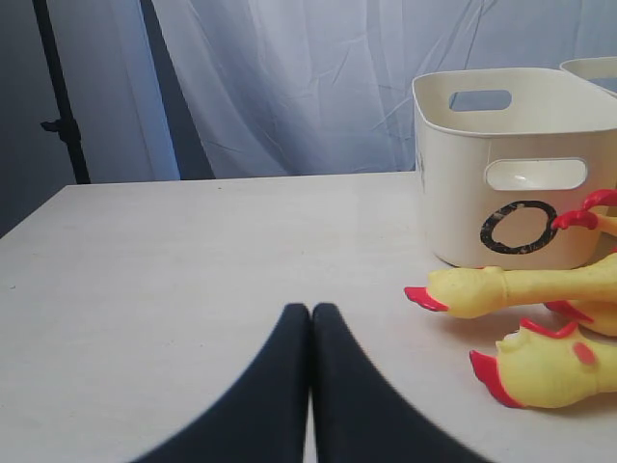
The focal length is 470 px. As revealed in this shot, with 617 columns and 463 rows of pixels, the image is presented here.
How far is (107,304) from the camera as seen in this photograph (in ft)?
1.538

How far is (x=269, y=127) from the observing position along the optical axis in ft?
3.029

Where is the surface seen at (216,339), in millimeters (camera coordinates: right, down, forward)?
(-79, 112, 413)

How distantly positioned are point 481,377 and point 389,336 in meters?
0.085

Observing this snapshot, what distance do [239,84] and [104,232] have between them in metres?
0.404

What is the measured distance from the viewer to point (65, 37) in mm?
853

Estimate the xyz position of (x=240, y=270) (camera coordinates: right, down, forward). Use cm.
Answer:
(-7.1, 6.5, 50.3)

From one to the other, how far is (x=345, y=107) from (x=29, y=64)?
545 mm

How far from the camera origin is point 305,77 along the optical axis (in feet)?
2.674

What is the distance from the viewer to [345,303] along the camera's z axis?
44.3cm

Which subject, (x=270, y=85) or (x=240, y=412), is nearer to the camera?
(x=240, y=412)

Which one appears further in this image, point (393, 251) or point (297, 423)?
point (393, 251)

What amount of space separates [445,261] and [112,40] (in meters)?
0.755

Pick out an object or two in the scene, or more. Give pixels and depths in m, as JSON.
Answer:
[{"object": "chicken heads", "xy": [482, 289], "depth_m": 0.360}, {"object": "dark stand pole", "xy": [61, 97], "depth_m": 0.791}]

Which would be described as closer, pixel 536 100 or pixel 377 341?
pixel 377 341

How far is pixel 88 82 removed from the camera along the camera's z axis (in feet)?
2.883

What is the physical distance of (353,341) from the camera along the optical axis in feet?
0.310

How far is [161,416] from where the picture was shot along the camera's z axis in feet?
1.135
